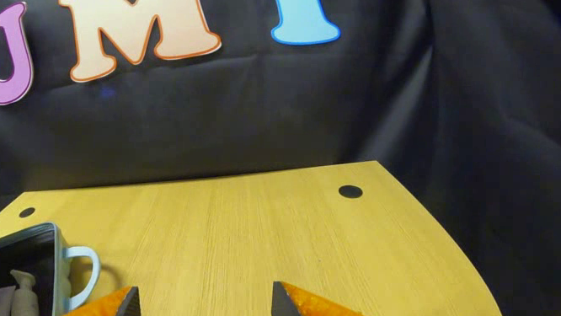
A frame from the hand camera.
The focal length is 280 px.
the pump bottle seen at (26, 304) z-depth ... 8.1 in
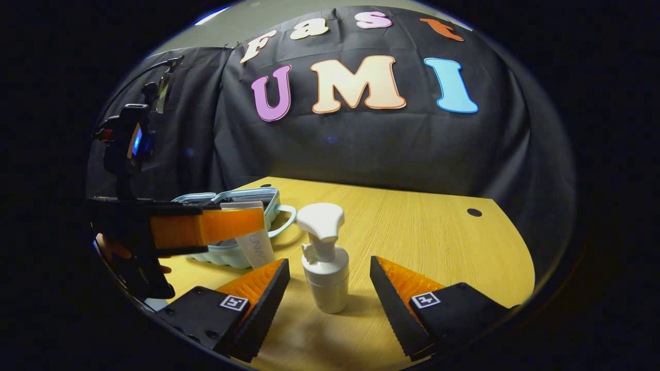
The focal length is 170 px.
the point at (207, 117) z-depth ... 31.7 in
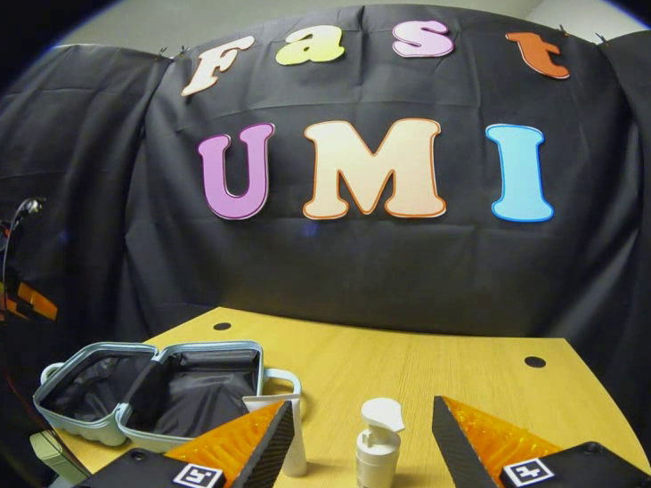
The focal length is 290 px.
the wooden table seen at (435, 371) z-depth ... 20.0 in
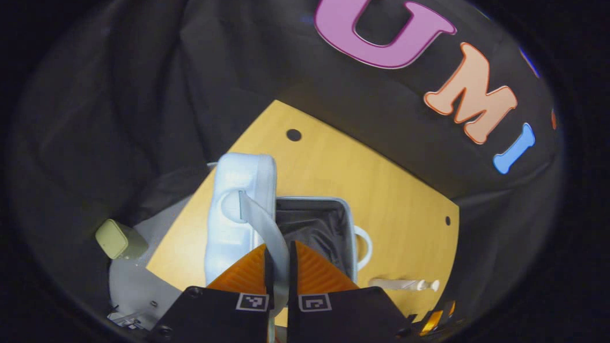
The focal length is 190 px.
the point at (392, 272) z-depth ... 18.4 in
